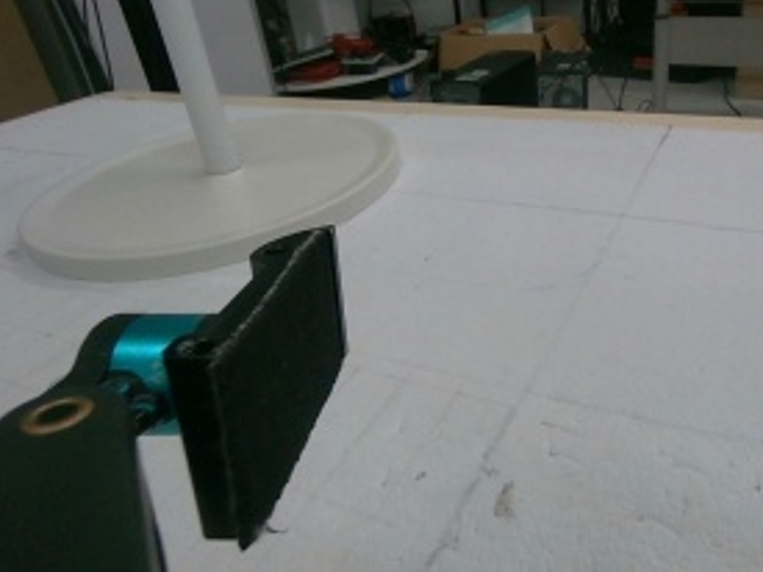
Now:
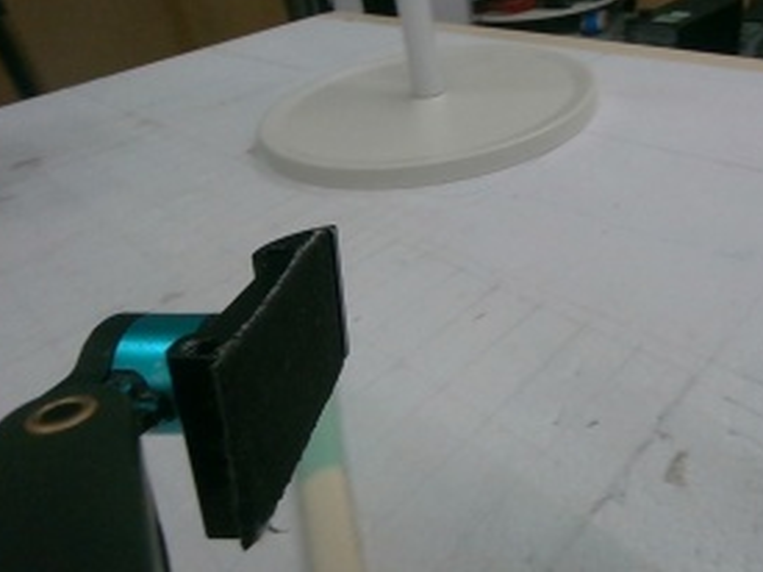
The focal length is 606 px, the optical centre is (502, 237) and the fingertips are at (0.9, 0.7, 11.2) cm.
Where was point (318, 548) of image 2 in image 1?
out of view
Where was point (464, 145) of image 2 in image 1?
[267, 218]
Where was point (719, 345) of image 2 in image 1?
[533, 375]
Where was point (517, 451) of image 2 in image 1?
[346, 522]
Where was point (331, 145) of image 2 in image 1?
[113, 235]
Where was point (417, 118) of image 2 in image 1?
[213, 195]
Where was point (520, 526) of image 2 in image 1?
out of view
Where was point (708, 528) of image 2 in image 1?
[538, 551]
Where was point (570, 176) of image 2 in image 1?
[379, 235]
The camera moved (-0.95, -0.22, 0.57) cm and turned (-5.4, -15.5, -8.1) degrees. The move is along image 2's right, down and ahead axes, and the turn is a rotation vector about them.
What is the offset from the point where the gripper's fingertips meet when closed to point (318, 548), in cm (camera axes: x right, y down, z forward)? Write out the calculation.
Same point in image 1: out of view, so can't triangulate
Depth by eye: about 14.3 cm
Right of the camera = (x - centre x) * depth / focal length = (318 - 502) * 14.3 / 606 = -4.3 cm
Down from the camera = (y - centre y) * depth / focal length = (548 - 237) * 14.3 / 606 = 7.3 cm
From the fingertips = (right, down, depth) - fingertips = (-4.3, 7.3, 14.3) - (0.9, 0.7, 11.2) = (-5.2, 6.6, 3.1) cm
Is that point where the fingertips would close? no
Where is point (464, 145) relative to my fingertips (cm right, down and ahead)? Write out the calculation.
Same point in image 1: (267, 218)
Lens distortion: small, but the shift is too small to rely on once the turn is undone
Depth by eye: about 30.7 cm
Right of the camera = (x - centre x) * depth / focal length = (464 - 502) * 30.7 / 606 = -1.9 cm
Down from the camera = (y - centre y) * depth / focal length = (145 - 237) * 30.7 / 606 = -4.7 cm
From the fingertips = (right, down, depth) - fingertips = (-1.9, -4.7, 30.7) - (0.9, 0.7, 11.2) = (-2.8, -5.4, 19.5) cm
Is that point where the fingertips would close? no
